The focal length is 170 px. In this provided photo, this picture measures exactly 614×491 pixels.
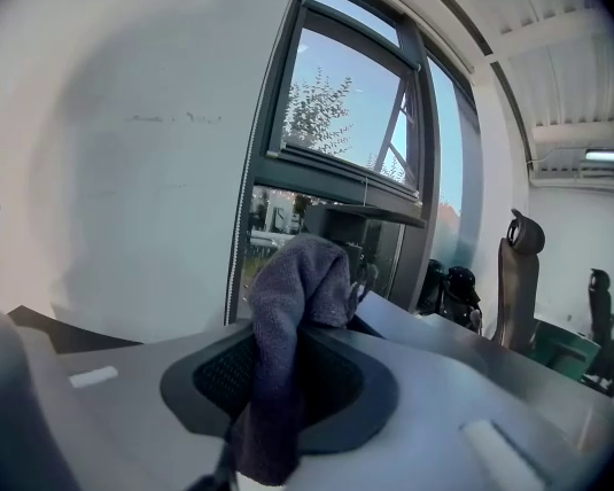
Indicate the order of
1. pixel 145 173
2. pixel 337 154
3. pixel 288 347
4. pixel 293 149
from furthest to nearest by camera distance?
pixel 337 154
pixel 293 149
pixel 145 173
pixel 288 347

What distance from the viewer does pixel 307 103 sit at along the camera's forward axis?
529 millimetres

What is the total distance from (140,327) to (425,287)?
1427 millimetres

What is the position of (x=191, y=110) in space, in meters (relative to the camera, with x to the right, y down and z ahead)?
(-0.130, -0.157, 0.141)

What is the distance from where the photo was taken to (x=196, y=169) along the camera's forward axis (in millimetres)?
159

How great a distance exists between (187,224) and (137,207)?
6.6 cm

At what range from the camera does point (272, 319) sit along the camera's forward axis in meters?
0.087

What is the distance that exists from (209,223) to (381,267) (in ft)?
2.809

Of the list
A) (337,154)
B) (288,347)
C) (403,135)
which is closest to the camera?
(288,347)

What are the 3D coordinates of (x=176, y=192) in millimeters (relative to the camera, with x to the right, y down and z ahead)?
(-143, -59, 155)

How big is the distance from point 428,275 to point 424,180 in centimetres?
70.3

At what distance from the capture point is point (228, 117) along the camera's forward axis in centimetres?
16.0

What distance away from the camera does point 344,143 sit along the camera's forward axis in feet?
2.062

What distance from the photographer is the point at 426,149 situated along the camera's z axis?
69.9 centimetres

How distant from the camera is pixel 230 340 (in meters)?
0.075

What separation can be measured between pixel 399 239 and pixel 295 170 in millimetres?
639

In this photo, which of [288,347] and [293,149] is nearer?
[288,347]

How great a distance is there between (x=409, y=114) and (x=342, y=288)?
1094 mm

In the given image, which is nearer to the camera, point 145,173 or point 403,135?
point 145,173

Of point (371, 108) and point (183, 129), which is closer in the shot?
point (183, 129)

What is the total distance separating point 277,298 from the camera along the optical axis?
92mm

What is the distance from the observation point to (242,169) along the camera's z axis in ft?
0.590

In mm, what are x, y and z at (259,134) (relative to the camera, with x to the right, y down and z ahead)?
(-113, -280, 379)
